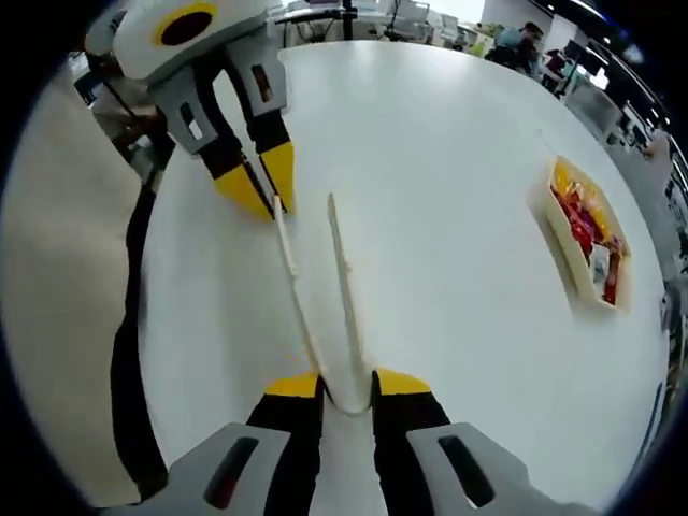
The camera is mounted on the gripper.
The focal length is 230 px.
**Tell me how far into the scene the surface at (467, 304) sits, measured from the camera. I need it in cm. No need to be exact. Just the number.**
14

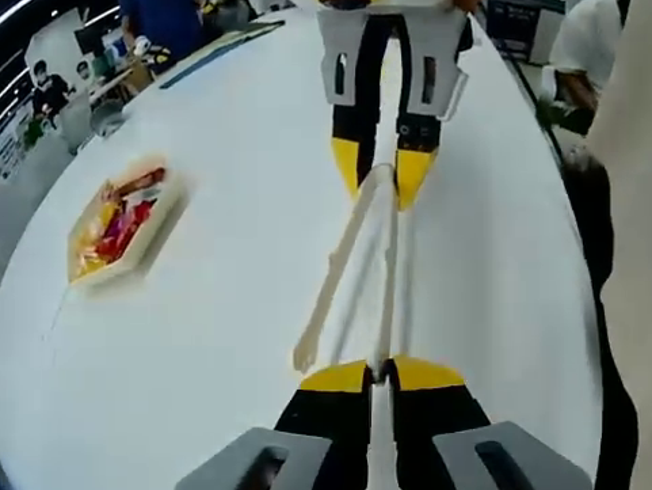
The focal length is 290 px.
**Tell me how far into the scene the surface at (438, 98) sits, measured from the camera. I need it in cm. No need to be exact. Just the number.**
13

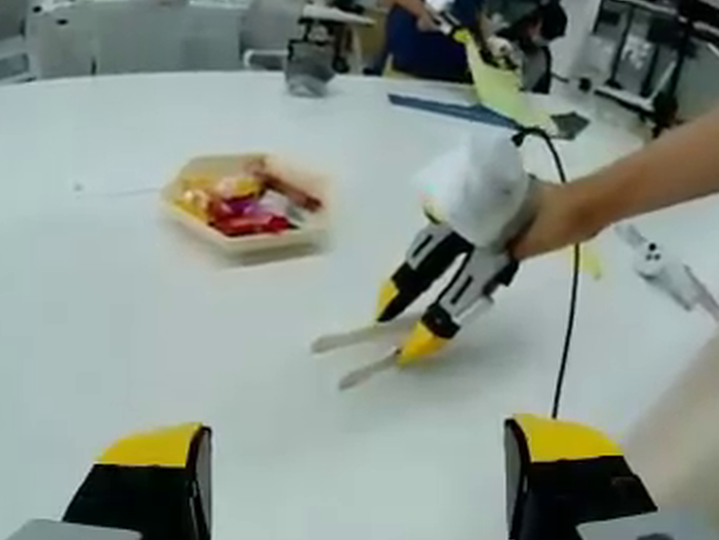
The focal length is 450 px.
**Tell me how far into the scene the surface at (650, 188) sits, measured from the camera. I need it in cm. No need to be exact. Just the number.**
29

